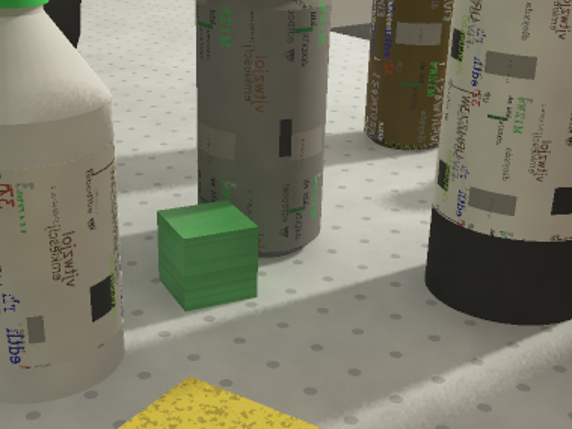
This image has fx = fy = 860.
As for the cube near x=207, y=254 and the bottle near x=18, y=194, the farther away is the cube.
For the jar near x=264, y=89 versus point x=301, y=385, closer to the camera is point x=301, y=385.
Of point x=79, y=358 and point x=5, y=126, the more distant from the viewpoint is point x=79, y=358.
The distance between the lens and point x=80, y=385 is 32 centimetres.
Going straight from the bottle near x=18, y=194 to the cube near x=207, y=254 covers 11 centimetres.
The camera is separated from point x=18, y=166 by 28 centimetres.
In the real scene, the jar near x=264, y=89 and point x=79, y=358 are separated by 15 centimetres, point to point.
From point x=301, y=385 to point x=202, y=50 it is 17 centimetres.
